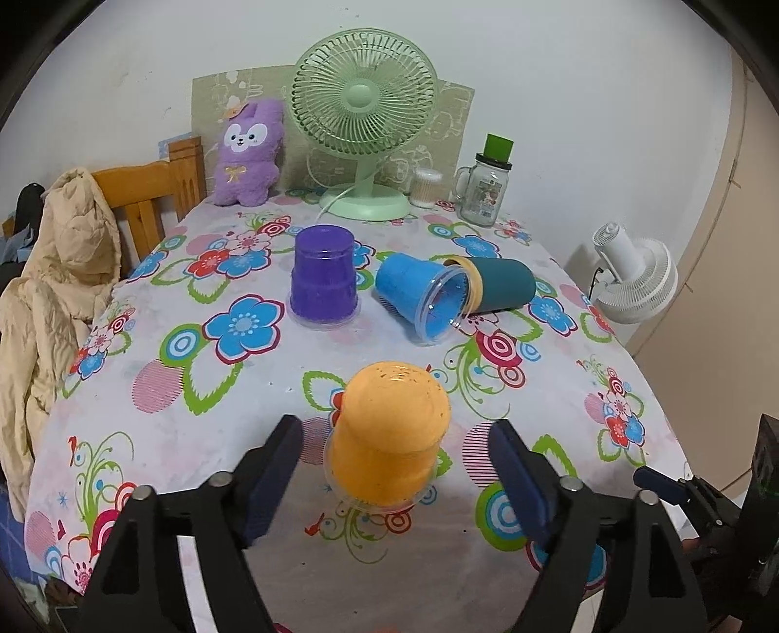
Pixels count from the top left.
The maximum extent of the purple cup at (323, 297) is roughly 9.8 cm.
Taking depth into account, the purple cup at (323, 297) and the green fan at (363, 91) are 29.3 cm apart.
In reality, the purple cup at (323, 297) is 5.9 cm wide.
